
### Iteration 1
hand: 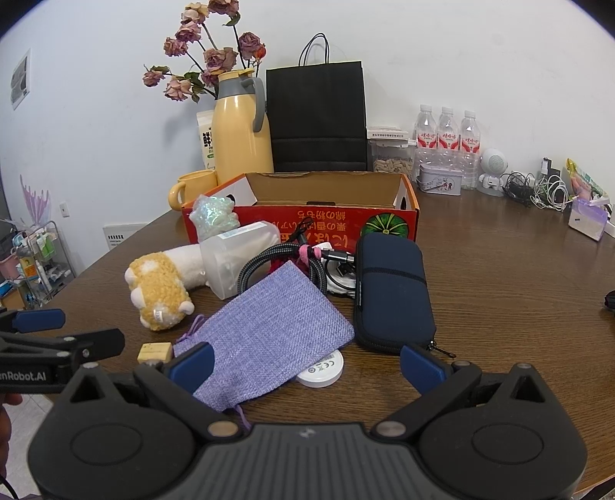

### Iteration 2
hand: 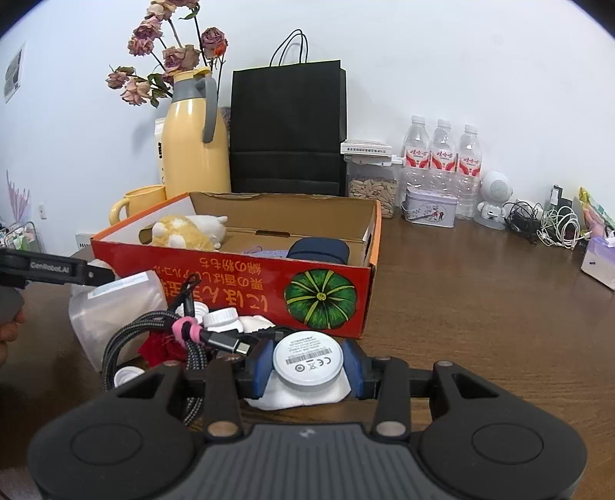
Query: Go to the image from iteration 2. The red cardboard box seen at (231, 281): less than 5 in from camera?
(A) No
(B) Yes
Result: A
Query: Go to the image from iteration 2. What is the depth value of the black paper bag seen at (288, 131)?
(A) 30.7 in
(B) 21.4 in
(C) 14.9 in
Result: B
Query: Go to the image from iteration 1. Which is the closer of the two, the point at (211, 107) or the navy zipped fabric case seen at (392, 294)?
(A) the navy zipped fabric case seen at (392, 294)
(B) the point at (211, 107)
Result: A
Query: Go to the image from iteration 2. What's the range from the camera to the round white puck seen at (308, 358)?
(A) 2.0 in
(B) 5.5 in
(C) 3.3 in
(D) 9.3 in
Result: B
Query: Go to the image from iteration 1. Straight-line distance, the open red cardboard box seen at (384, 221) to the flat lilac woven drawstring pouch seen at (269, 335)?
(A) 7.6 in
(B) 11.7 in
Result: A
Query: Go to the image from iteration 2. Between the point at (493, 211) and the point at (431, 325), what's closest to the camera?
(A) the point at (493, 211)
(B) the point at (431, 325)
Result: B
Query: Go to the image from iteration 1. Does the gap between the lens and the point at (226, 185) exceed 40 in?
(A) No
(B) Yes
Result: A
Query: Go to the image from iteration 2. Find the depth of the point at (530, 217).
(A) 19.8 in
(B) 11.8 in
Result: A
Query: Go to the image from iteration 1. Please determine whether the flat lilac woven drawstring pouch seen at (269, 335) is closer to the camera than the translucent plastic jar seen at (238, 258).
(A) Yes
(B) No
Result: A
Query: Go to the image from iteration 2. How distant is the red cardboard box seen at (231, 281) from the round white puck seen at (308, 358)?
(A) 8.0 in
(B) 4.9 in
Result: B
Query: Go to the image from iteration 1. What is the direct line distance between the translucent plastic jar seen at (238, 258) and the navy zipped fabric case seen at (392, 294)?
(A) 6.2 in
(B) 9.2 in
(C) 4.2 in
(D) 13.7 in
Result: A
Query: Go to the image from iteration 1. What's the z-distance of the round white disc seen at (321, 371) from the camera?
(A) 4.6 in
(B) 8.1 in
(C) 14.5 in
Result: B
